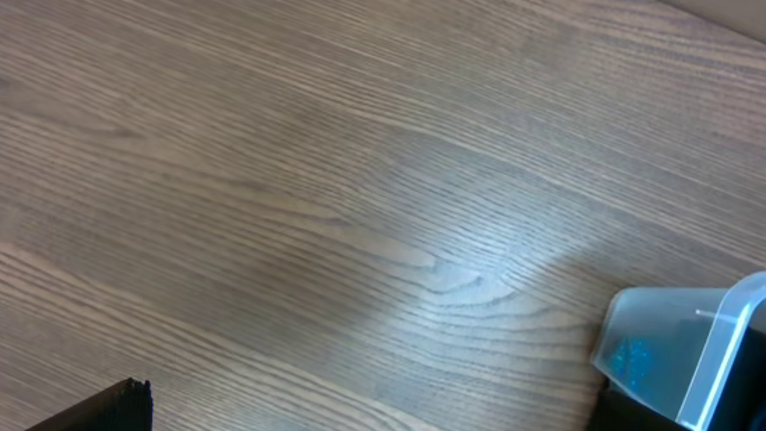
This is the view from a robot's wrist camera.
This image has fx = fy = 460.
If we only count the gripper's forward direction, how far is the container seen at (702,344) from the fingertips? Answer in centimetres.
11.4 centimetres
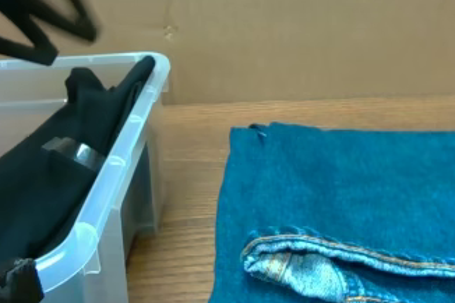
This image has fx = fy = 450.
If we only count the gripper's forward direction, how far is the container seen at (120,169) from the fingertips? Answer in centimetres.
13.2 centimetres
